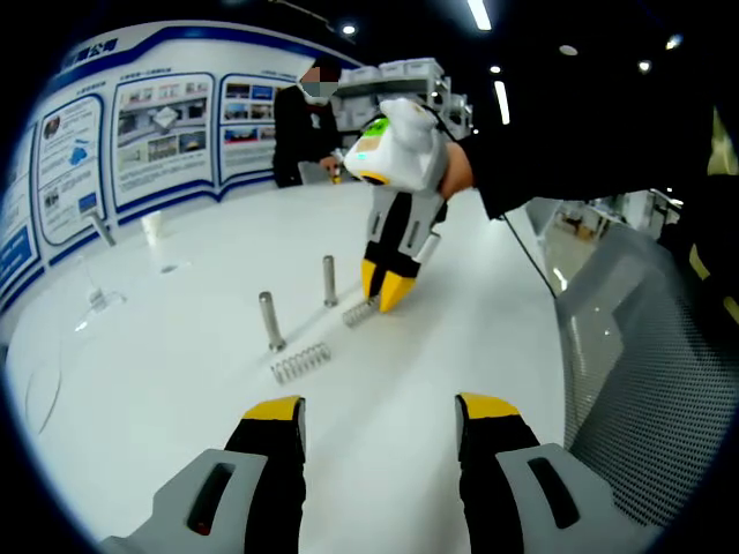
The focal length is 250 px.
- measured depth of point (360, 319): 10.0 inches
- point (372, 242) z distance from camera: 10.1 inches
- range to point (377, 201): 9.9 inches
